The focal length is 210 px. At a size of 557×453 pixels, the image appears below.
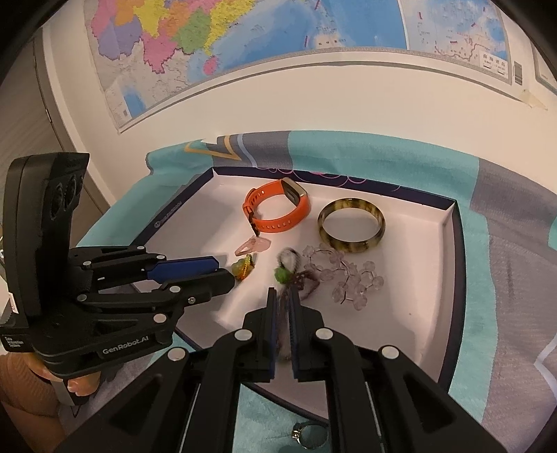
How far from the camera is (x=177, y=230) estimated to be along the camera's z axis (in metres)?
0.234

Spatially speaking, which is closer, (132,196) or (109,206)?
(132,196)

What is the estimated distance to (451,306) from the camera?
99mm

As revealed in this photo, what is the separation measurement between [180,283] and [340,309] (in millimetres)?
109

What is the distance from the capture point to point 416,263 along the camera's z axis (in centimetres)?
14.4

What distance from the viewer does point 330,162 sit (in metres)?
0.268

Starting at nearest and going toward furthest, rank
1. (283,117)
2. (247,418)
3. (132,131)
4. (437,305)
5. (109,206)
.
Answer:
(247,418) < (437,305) < (283,117) < (132,131) < (109,206)

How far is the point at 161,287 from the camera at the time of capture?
117mm

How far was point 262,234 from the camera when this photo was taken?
205mm

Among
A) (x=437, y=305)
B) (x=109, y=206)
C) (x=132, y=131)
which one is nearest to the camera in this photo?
(x=437, y=305)

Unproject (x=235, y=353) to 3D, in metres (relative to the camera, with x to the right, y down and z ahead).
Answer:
(-0.016, 0.045, 0.066)

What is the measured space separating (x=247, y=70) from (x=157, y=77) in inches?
9.18

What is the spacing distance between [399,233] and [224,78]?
0.321 m

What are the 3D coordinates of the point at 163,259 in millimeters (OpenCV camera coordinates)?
(-91, 25, 150)

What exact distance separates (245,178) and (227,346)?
0.226 metres

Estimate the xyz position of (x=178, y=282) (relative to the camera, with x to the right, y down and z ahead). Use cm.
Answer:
(-6.5, 3.5, 12.4)

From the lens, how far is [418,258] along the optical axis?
0.480 feet

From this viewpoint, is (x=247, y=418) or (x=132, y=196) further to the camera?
(x=132, y=196)

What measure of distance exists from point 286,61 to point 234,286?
0.272 m

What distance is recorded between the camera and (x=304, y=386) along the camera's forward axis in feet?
0.337

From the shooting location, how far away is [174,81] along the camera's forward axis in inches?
11.98

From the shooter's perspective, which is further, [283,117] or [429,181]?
[283,117]

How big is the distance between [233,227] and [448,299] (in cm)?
20.9
